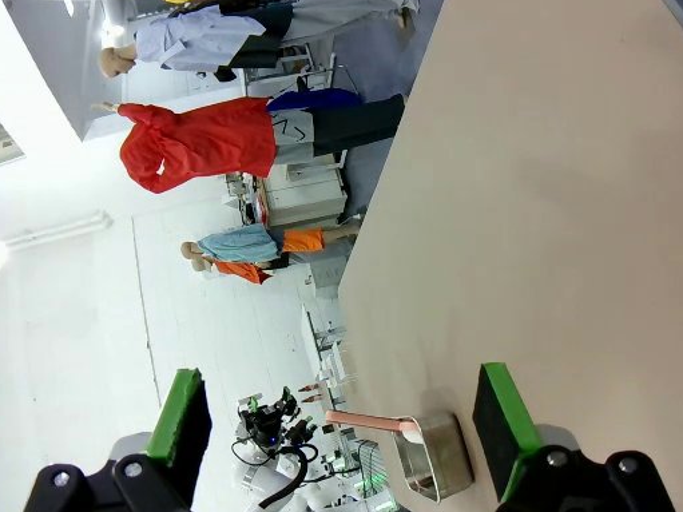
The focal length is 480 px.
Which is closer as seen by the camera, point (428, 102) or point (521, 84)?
point (521, 84)

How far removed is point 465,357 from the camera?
0.545 meters

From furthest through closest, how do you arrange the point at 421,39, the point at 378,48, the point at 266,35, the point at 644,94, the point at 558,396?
1. the point at 378,48
2. the point at 421,39
3. the point at 266,35
4. the point at 558,396
5. the point at 644,94

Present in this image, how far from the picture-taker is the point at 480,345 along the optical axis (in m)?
0.502

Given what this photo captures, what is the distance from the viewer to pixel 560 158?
0.309 meters

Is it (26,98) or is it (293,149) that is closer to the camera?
(293,149)

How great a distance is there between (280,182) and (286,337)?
160.3 cm

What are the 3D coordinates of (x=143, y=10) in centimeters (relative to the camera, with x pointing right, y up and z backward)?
(-223.5, 275.6, -467.1)

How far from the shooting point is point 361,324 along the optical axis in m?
1.100

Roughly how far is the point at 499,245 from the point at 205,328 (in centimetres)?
463.4

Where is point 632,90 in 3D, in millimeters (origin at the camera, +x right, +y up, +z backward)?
(162, 92, -226)

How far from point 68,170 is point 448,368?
4.244 metres

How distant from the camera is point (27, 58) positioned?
2604 millimetres

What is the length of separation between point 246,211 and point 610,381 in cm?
476.5

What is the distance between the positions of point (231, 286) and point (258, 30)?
3351 millimetres

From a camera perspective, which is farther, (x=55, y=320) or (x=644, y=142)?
(x=55, y=320)

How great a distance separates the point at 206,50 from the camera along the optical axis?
1.941 meters

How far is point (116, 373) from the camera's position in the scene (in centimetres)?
436.1

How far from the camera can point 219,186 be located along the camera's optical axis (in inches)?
207.11

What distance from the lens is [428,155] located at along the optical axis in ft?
1.759

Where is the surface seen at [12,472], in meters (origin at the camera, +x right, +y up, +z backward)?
(-3.277, -2.153, -3.701)

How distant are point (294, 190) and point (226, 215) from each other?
1213 millimetres

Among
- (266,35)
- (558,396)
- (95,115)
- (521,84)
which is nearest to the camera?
(521,84)
